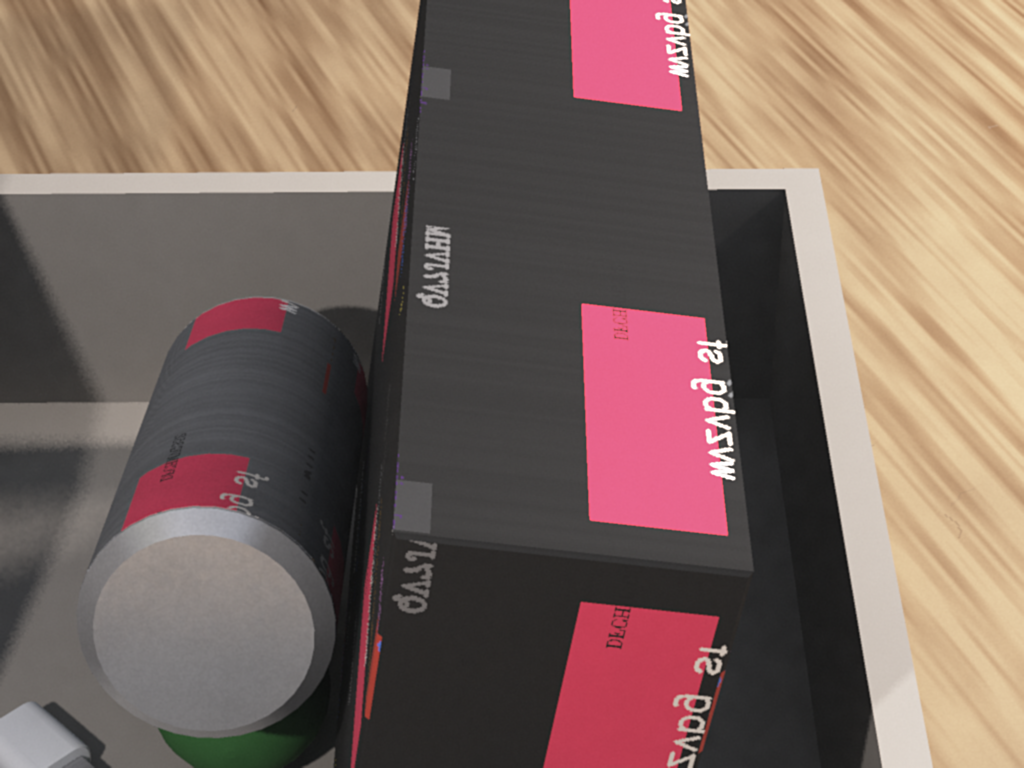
[INFO] the spot at pixel x=785, y=137 vs the can near x=230, y=524 nearer: the can near x=230, y=524
[INFO] the spot at pixel x=468, y=238 depth estimate: 0.436 m
[INFO] the spot at pixel x=600, y=270 z distance from camera: 0.434 m
[INFO] the spot at pixel x=413, y=602 depth: 0.377 m
[INFO] direct distance the can near x=230, y=524–the spot at pixel x=785, y=137: 0.370 m
